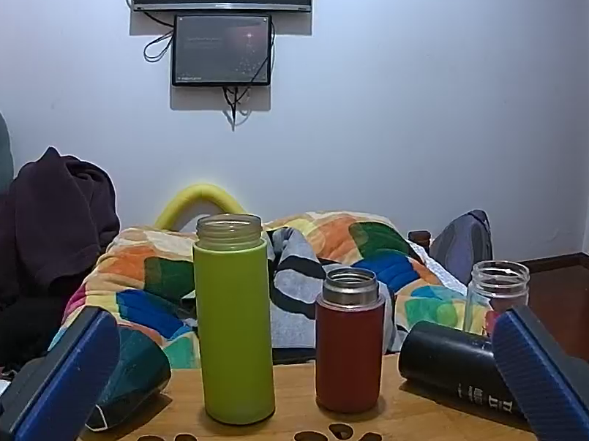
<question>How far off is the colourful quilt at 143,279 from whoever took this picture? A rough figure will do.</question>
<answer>about 34 inches</answer>
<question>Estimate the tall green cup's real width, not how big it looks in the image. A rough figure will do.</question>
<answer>about 2 inches</answer>
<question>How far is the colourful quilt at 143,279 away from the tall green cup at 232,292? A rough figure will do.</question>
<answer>about 24 inches</answer>
